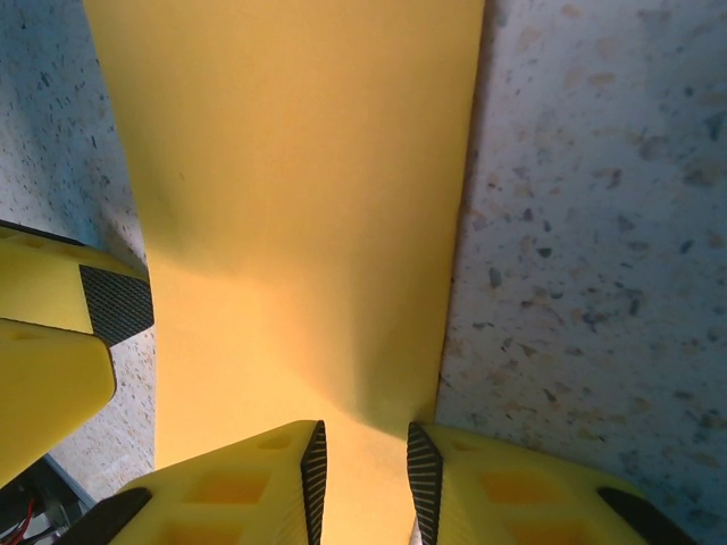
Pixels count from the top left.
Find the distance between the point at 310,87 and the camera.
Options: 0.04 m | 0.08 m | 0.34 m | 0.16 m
0.08 m
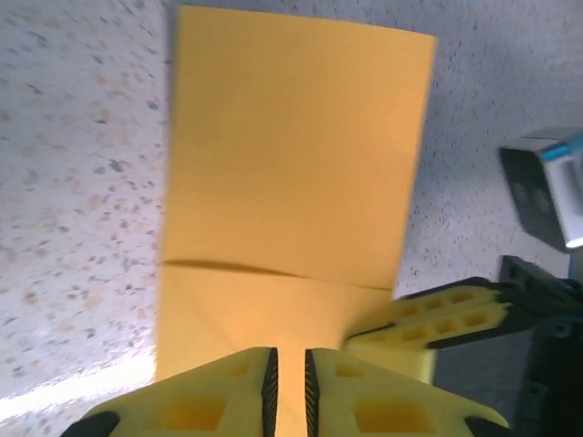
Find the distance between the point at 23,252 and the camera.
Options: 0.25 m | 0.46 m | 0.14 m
0.14 m
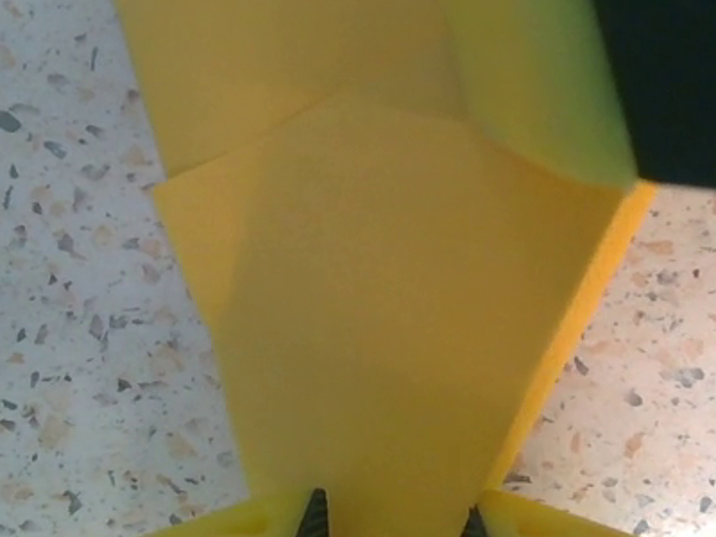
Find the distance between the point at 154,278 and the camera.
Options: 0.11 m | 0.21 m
0.11 m
